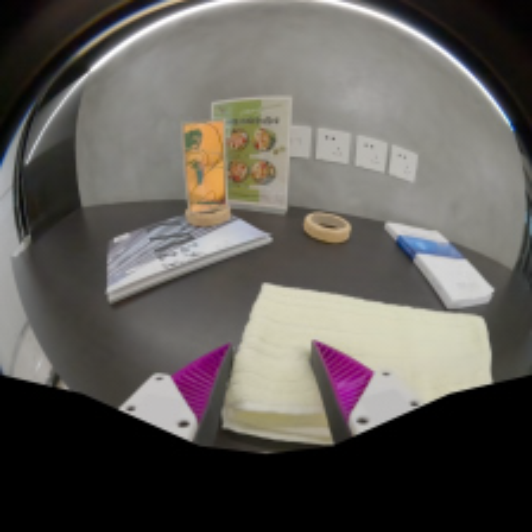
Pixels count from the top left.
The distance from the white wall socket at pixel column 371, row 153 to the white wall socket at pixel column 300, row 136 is 7.6 in.
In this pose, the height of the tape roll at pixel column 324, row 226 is 1.2 in.
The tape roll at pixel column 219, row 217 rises 1.4 in from the table.
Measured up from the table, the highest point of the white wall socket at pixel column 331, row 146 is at 8.9 in.
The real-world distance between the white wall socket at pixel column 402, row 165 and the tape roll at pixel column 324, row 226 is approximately 12.0 in.
